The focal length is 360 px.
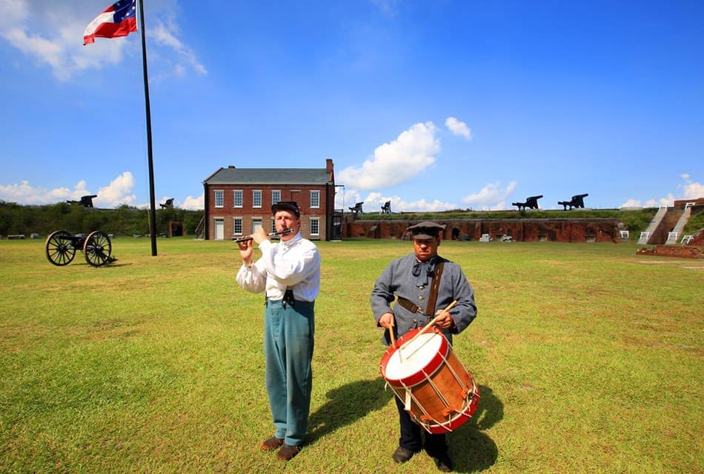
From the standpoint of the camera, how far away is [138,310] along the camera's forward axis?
23.8 feet

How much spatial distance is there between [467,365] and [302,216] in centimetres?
3620

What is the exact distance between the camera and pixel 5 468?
8.70ft

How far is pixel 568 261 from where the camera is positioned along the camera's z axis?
1780 centimetres

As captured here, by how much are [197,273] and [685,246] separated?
24429 mm

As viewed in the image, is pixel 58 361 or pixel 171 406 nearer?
pixel 171 406

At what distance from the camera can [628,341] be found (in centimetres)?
561

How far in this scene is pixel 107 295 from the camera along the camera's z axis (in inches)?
339

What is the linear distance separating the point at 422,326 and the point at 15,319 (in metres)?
7.48

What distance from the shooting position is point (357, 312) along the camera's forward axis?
24.1 feet

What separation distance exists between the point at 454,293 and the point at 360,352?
258 cm

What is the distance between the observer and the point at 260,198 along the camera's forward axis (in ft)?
133

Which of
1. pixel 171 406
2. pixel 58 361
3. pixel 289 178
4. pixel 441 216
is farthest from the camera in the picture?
pixel 441 216

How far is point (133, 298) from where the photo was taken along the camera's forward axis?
331 inches

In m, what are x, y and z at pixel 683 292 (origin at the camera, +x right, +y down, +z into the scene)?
(8.64, 1.44, 9.51)

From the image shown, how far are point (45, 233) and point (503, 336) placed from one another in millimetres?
50052

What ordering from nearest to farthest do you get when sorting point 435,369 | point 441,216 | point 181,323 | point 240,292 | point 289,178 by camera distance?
point 435,369 < point 181,323 < point 240,292 < point 289,178 < point 441,216

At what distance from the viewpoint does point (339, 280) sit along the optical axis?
37.6ft

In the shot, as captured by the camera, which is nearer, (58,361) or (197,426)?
(197,426)

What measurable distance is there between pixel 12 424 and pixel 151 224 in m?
16.3

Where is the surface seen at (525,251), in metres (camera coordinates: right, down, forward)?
(11.89, 0.99, 25.06)

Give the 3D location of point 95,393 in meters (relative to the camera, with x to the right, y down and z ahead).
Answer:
(-2.67, 1.63, 3.79)

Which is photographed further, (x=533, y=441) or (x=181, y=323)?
(x=181, y=323)
